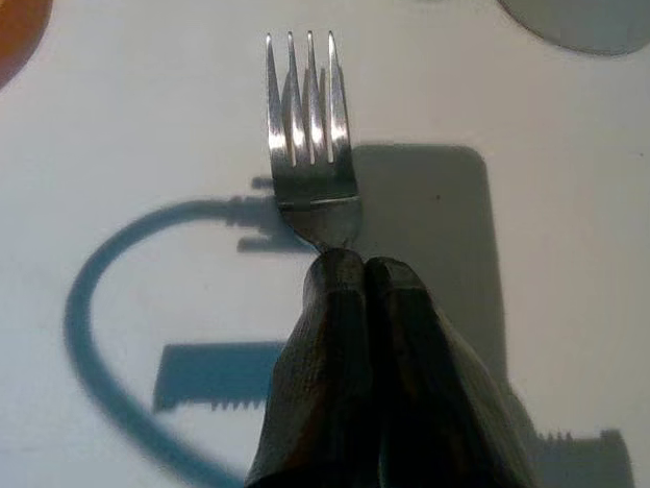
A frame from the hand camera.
The camera sees the spot at (175, 141) at a depth of 0.133 metres.
Checking the spot at (544, 374) against the spot at (104, 94), the one with less depth is the spot at (544, 374).
From where the picture was taken, the metal fork at (305, 140) is about 0.137 metres away.
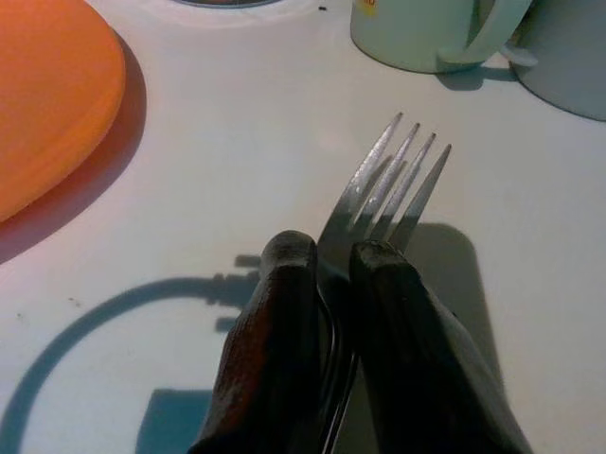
The camera sees the silver metal fork at (385, 188) at a depth of 0.136 metres.
Checking the spot at (175, 349) against the spot at (598, 154), the one with less depth is the spot at (175, 349).
From where the picture was taken, the spot at (234, 351) is about 0.068 metres away.
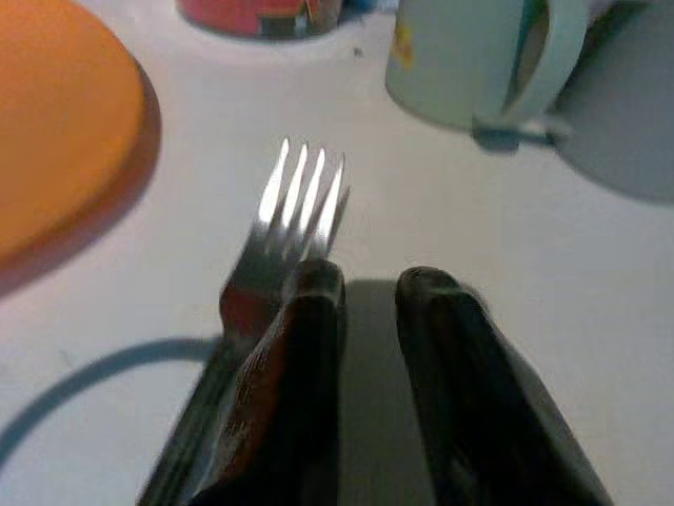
The camera sees the spot at (467, 263) at a depth of 0.145 metres.
Checking the spot at (570, 293) against the spot at (605, 404), the one with less depth is the spot at (605, 404).
From where the picture was taken, the fork at (284, 227) is about 0.142 metres away.
